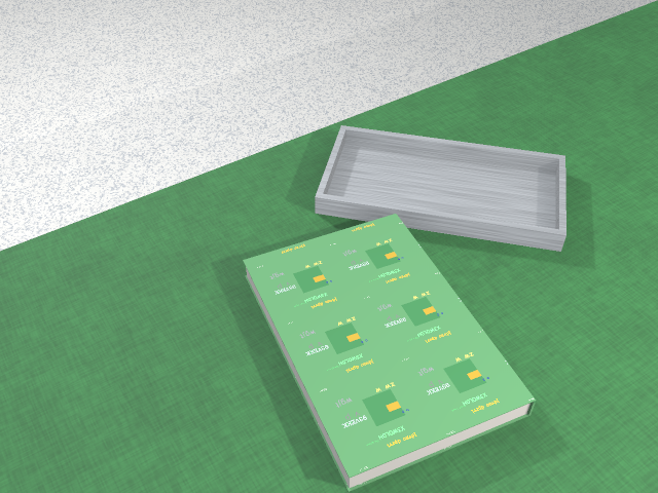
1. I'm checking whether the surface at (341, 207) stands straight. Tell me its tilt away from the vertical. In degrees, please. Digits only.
0
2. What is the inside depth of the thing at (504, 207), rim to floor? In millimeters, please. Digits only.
15
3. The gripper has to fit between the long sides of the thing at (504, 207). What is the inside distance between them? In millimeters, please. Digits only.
110
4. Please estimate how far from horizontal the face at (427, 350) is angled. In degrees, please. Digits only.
0
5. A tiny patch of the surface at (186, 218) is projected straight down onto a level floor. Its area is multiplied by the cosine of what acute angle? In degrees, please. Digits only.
0
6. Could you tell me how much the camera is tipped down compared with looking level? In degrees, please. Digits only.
45
